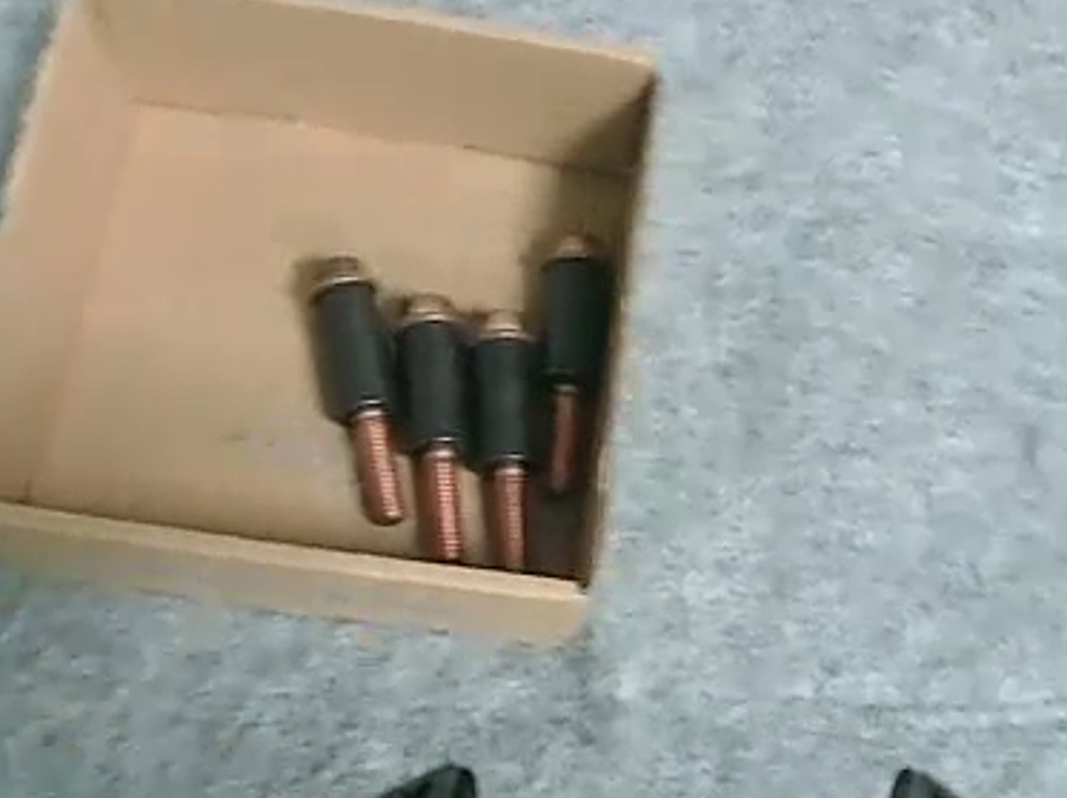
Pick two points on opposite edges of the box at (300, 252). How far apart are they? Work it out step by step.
True size ≈ 15.7 cm
Edges: (250, 601), (337, 4)
Size in the image = √((337 − 250)² + (601 − 4)²) = 603 px
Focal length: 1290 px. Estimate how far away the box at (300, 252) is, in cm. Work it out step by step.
Distance from the camera = focal length × true size ÷ size in the image = 1290 × 15.7 ÷ 603 = 33.6 cm
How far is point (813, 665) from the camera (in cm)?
34.7
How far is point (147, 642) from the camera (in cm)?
33.6
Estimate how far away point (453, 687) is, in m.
0.338
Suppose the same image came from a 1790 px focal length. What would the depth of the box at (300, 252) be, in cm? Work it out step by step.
Distance from the camera = focal length × true size ÷ size in the image = 1790 × 15.7 ÷ 603 = 46.6 cm
